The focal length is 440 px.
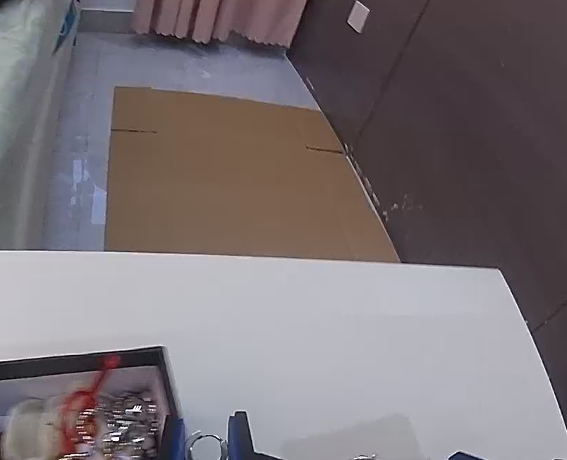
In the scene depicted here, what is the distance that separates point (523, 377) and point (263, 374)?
0.235 metres

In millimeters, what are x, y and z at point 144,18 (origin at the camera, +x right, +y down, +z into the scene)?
(-454, -790, 1388)

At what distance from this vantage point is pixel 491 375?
0.304m

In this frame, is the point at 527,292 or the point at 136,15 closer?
the point at 527,292

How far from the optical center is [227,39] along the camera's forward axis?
1553mm

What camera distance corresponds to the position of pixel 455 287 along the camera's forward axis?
13.95 inches

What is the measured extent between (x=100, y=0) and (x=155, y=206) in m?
1.025

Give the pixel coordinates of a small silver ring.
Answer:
(206, 452)

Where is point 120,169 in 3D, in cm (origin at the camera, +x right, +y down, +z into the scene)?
(-37.5, -15.3, 97.0)

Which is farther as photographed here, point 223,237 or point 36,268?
point 223,237

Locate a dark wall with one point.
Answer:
(559,79)

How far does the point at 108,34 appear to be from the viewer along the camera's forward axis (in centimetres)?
146.6

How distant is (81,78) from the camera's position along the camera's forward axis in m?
1.209

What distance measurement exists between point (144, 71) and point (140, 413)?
136.7cm

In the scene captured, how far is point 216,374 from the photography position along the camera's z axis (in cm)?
22.9

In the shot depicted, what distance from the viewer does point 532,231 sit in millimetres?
720

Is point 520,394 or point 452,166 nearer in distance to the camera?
point 520,394

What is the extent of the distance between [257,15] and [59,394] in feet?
5.318

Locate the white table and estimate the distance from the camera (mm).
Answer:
(312, 339), 268 mm

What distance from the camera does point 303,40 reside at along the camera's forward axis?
1595mm
